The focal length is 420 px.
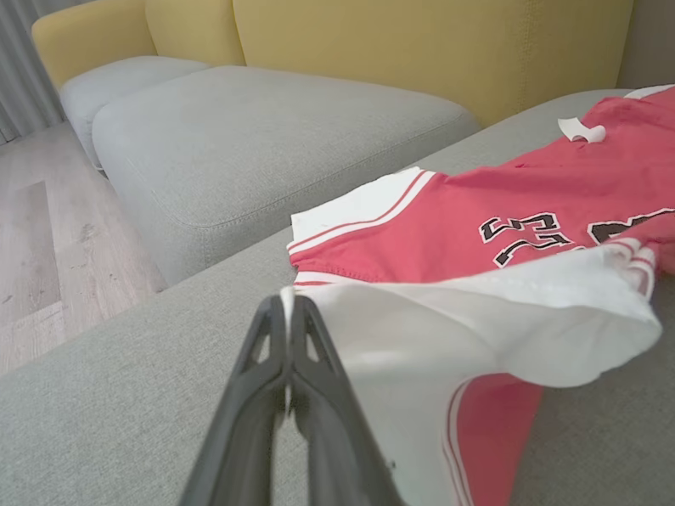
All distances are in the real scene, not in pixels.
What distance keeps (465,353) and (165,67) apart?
185.8 cm

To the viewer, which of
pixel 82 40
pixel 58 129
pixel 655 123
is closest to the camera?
pixel 655 123

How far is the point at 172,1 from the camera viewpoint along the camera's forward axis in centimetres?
181.6

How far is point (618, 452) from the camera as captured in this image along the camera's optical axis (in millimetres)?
195

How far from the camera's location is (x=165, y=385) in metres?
0.26

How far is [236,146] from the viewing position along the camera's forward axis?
670 mm

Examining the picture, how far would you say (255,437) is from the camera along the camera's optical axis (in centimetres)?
6.5

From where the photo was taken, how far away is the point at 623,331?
0.388 ft

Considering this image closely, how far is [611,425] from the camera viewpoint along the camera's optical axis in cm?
20.5

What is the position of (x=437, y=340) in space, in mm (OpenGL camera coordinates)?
(26, -23, -110)

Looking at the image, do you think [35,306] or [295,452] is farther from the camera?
[35,306]

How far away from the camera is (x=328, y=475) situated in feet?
0.20

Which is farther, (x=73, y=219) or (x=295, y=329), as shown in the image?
(x=73, y=219)

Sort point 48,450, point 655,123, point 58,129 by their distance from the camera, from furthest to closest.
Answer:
point 58,129 → point 655,123 → point 48,450

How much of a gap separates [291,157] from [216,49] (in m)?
1.24

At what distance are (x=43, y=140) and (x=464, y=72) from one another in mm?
2827

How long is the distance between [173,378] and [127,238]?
1.15 metres

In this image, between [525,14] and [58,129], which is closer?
[525,14]

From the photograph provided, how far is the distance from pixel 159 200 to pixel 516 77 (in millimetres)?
613

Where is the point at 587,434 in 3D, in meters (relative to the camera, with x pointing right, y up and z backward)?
(0.118, -0.086, -0.203)

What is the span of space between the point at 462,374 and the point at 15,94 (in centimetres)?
364.1

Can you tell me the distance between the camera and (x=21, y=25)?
257.0 cm

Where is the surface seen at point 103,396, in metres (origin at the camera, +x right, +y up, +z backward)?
(-0.159, -0.097, -0.259)
